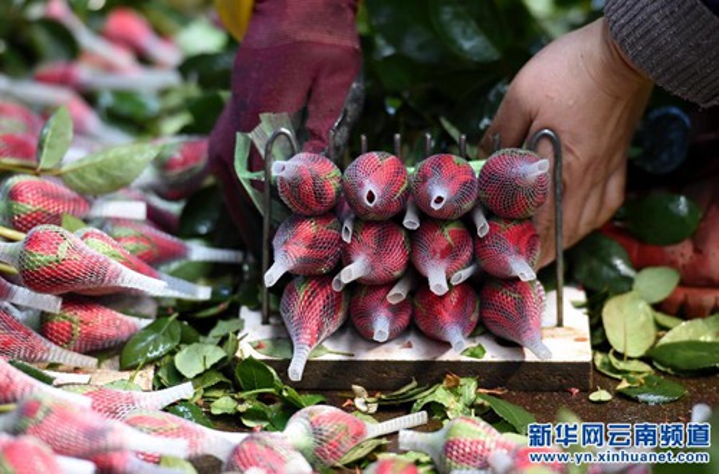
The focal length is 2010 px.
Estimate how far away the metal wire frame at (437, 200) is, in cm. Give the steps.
Endpoints: (263, 224), (561, 224)
Physical size ≈ 15.5 cm
Size in the image = 561 − 263 = 298 px
Depth = focal length × physical size ÷ size in the image = 2010 × 15.5 ÷ 298 = 104.5 cm
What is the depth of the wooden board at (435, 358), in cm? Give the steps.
Endpoints: (240, 338), (590, 338)
Physical size ≈ 17.8 cm
Size in the image = 590 − 240 = 350 px
Depth = focal length × physical size ÷ size in the image = 2010 × 17.8 ÷ 350 = 102.2 cm
